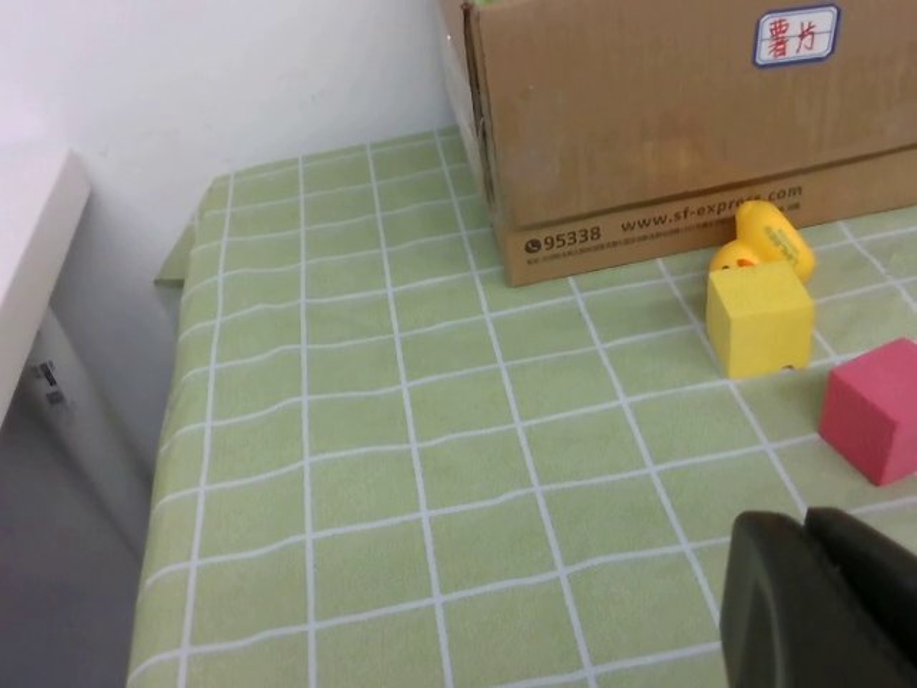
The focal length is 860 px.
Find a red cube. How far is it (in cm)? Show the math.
Pixel: (867, 423)
Opposite edges: (868, 353), (868, 479)
Apparent size = 479 - 353 = 126 px
Real size ≈ 5.1 cm
Depth = focal length * real size / apparent size = 860 * 5.1 / 126 = 34.8 cm
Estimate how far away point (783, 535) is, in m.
0.101
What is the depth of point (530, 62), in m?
0.389
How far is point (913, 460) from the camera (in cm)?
34.8
